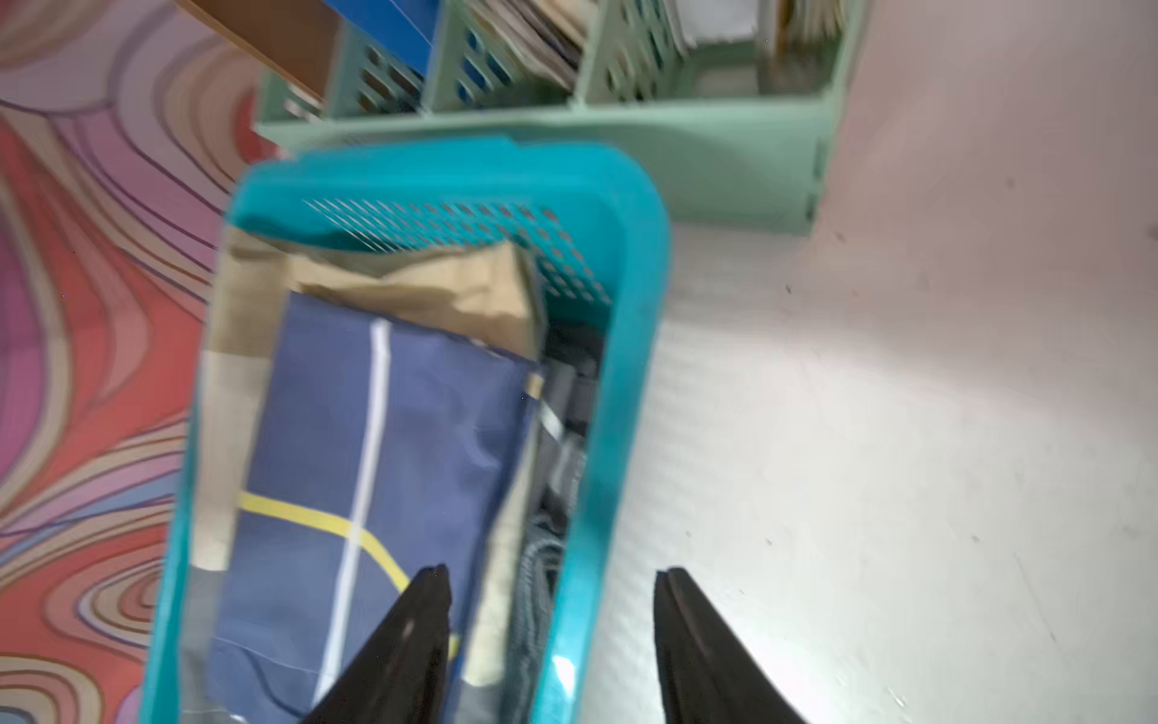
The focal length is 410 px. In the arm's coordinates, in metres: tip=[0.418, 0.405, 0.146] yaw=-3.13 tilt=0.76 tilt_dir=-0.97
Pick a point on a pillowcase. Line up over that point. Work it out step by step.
Pillowcase: pixel (376, 437)
Where the gripper would land: (617, 553)
Gap right in the image ~ -0.133 m
Gap up in the image ~ 0.031 m
Image right, in the arm's axes = (cos(yaw), sin(yaw)) = (cos(-3.13), sin(-3.13)) = (-1.000, -0.012)
Image up, in the arm's axes = (-sin(yaw), cos(yaw)) = (0.012, -1.000)
Move = gap right * image right + gap up * image up = -0.133 * (-1.000, -0.012) + 0.031 * (0.012, -1.000) = (0.133, -0.029) m
New position = tip + move = (0.418, 0.405) + (0.133, -0.029) = (0.551, 0.376) m
Length of the move = sqrt(0.133**2 + (-0.029)**2) = 0.136 m
Already lined up (within 0.02 m)? 0.136 >= 0.02, so no
